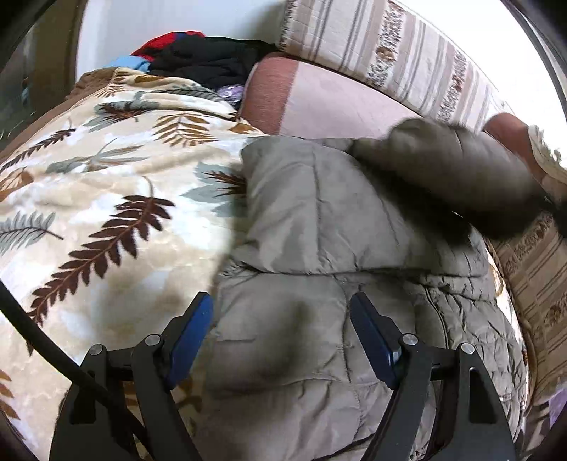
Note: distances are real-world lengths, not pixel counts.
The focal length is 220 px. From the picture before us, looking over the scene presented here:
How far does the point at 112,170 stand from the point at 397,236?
32.4 cm

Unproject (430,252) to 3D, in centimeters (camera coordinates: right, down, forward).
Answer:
(14.9, 1.5, 18.3)

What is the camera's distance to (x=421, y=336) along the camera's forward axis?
0.175m

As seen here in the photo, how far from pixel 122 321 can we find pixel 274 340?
0.118 meters

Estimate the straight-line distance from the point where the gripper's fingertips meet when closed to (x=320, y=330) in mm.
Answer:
46

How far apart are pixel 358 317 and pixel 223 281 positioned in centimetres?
10.1

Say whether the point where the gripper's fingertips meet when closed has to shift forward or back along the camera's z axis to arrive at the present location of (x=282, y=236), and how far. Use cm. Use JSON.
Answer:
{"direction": "forward", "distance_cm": 3.7}

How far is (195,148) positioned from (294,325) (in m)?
0.266

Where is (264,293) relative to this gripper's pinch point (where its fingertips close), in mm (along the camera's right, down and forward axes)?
(-13, 5, 24)

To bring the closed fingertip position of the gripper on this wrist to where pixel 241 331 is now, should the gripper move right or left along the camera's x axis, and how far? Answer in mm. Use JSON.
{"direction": "left", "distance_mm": 26}

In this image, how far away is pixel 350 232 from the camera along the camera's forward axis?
176 millimetres

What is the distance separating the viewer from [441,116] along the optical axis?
46.4 cm

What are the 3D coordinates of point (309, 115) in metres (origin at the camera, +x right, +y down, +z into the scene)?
(0.061, -0.275, 0.436)

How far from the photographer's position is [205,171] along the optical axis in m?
0.274

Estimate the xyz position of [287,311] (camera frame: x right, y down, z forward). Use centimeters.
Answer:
(0.4, 5.2, 14.9)

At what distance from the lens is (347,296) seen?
0.580 ft

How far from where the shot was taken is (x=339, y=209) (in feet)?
0.613

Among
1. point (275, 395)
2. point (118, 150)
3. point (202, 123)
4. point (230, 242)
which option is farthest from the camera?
point (202, 123)

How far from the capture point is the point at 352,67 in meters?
0.394

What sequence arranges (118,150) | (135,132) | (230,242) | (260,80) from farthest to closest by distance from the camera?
(260,80)
(135,132)
(118,150)
(230,242)

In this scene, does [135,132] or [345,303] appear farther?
[135,132]

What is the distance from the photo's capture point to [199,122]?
34.3cm

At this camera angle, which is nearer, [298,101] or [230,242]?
[230,242]

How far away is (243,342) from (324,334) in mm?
59

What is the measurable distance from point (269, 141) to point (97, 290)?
241 mm

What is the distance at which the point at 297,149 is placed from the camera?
0.780 ft

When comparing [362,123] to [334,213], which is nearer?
[334,213]
